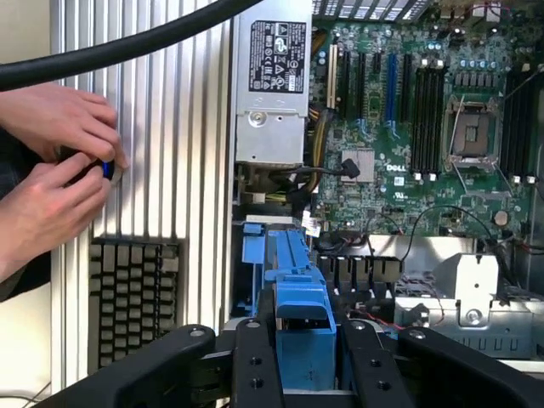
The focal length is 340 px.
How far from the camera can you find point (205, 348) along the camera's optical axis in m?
0.098

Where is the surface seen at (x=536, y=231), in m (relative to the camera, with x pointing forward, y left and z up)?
(0.454, -0.364, -0.033)

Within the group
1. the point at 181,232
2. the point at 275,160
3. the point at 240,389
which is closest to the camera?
the point at 240,389

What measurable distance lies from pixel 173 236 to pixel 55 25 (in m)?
0.340

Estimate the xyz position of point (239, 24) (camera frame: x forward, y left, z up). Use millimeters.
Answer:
(302, 30, 167)

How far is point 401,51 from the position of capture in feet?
1.480

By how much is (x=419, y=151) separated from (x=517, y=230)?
18.2cm

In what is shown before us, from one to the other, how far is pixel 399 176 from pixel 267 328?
0.408 m

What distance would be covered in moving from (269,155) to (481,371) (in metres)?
0.252

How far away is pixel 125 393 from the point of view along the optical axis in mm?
76

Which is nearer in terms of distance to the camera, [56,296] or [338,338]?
[338,338]

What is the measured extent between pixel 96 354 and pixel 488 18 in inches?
27.14

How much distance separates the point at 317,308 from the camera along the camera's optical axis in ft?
0.376

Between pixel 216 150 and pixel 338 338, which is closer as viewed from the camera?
pixel 338 338

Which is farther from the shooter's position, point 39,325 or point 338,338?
point 39,325

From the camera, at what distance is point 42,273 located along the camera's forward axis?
48.8 centimetres

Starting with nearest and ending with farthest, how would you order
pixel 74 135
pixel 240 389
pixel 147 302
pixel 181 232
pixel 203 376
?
pixel 240 389
pixel 203 376
pixel 74 135
pixel 147 302
pixel 181 232

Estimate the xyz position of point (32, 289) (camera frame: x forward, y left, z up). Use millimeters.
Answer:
(484, 350, -120)

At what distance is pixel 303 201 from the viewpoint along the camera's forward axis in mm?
417

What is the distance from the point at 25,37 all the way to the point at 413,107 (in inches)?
22.30

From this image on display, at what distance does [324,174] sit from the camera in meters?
0.464

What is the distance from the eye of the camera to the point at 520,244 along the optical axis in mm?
465

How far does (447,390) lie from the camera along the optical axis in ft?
0.304
